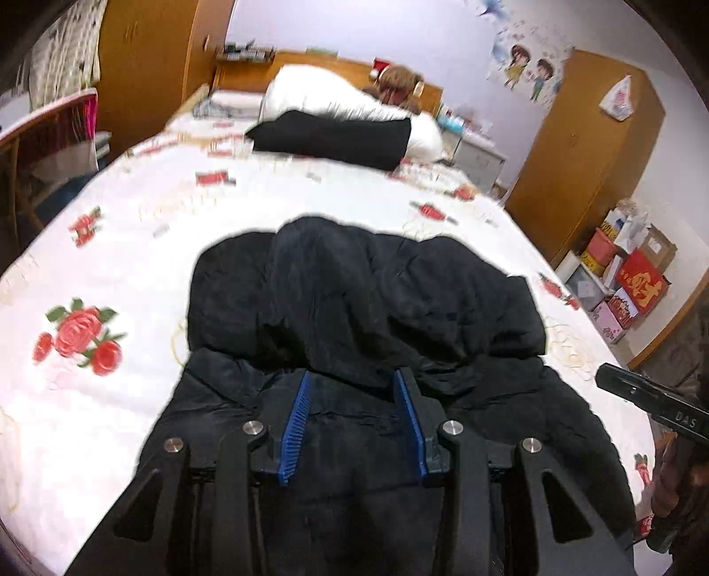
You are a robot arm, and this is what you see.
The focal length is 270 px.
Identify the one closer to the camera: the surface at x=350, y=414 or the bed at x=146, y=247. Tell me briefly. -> The surface at x=350, y=414, it seems.
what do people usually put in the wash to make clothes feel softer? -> fabric softener
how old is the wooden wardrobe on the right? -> i can't tell its age from a photo.
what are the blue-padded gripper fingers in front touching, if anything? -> they're open over some black fabric, but i can't tell for sure if they're touching it.
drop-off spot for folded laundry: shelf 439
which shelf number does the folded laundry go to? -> shelf 439
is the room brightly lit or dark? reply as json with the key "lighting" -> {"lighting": "bright"}
